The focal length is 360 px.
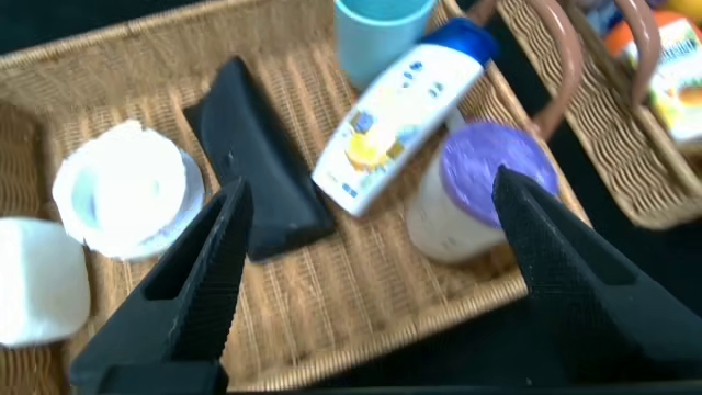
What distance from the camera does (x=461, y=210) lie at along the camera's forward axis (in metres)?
0.192

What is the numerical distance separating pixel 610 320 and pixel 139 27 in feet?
1.151

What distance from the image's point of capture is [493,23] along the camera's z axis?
37.0 centimetres

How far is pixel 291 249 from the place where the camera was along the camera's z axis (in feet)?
0.944

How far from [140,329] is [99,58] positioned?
0.317m

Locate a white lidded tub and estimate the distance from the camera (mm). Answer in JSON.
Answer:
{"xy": [126, 192], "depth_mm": 285}

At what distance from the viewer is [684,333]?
0.213ft

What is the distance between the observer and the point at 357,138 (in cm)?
25.0

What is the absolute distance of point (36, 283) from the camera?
234 mm

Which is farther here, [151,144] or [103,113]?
[103,113]

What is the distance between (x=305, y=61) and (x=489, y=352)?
0.309m

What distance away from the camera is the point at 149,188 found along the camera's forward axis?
0.932 feet

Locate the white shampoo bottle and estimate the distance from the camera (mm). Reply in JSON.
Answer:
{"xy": [400, 115], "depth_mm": 240}

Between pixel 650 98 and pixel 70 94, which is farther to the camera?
pixel 70 94

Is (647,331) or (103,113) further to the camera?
(103,113)

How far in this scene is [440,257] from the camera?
0.270 m

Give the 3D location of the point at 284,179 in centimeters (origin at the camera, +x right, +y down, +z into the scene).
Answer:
(-4.6, -1.3, 27.7)

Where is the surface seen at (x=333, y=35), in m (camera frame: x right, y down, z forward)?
(-0.010, -0.164, 0.360)

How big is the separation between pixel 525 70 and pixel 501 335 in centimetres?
25.2
